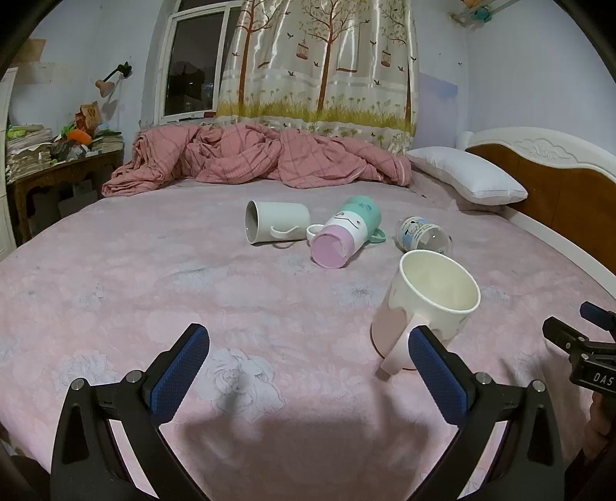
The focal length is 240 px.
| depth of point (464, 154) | 89.1 cm. |
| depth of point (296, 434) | 13.4 cm. |
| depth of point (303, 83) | 112.2 cm. |
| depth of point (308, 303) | 28.8 cm. |
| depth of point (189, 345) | 8.6 cm. |
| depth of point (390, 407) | 15.5 cm. |
